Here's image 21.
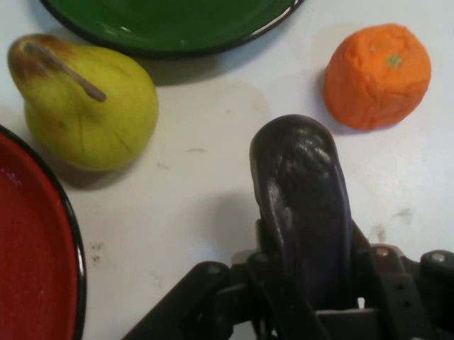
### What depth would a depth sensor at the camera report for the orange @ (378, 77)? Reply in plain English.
The orange @ (378, 77) appears at a camera distance of 25.0 centimetres.

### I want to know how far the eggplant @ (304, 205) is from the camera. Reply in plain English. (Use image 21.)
The distance from the camera to the eggplant @ (304, 205) is 15.9 centimetres.

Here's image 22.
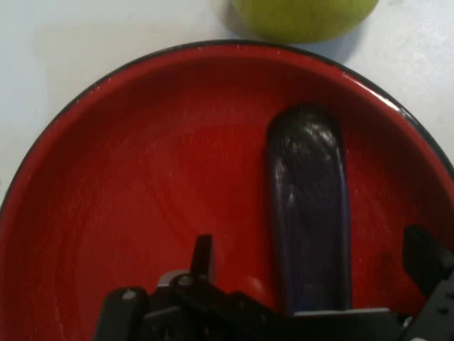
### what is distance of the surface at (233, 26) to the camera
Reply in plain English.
The surface at (233, 26) appears at a camera distance of 25.2 centimetres.

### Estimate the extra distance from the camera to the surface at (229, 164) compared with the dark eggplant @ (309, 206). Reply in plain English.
Measured from the camera, the surface at (229, 164) sits behind the dark eggplant @ (309, 206) by 4.0 centimetres.

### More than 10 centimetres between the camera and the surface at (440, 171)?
yes

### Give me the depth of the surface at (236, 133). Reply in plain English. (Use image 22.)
The surface at (236, 133) has a depth from the camera of 24.2 centimetres.

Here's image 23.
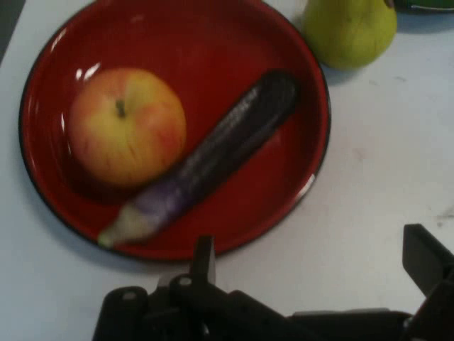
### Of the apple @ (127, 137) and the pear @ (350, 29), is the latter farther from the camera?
yes

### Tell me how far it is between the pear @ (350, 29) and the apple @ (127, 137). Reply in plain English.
Taking depth into account, the pear @ (350, 29) and the apple @ (127, 137) are 19.1 centimetres apart.

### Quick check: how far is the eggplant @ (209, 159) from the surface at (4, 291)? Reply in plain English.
The distance of the eggplant @ (209, 159) from the surface at (4, 291) is about 17.9 centimetres.

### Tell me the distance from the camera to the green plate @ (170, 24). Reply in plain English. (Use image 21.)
Along the camera's viewing axis, the green plate @ (170, 24) is 30.4 centimetres out.

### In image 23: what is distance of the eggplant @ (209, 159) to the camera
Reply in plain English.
The estimated depth of the eggplant @ (209, 159) from the camera is 32.4 centimetres.

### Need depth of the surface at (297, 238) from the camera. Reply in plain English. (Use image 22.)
The distance from the camera to the surface at (297, 238) is 20.1 centimetres.

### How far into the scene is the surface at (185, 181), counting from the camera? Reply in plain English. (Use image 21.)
From the lens, the surface at (185, 181) is about 28.1 centimetres away.

